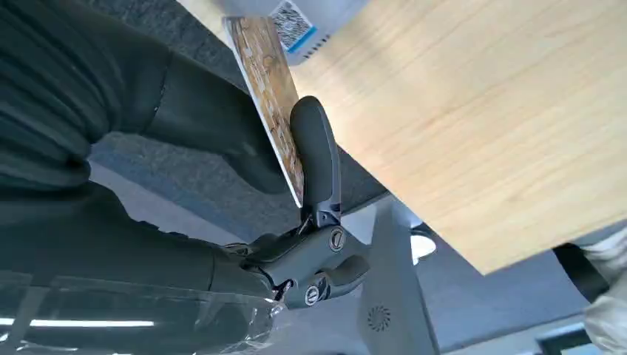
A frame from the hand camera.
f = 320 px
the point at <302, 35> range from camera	19.8 centimeters
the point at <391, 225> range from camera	141.5 centimeters
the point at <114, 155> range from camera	141.5 centimeters
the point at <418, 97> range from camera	25.9 centimeters
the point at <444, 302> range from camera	234.6 centimeters
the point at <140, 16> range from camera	92.6 centimeters
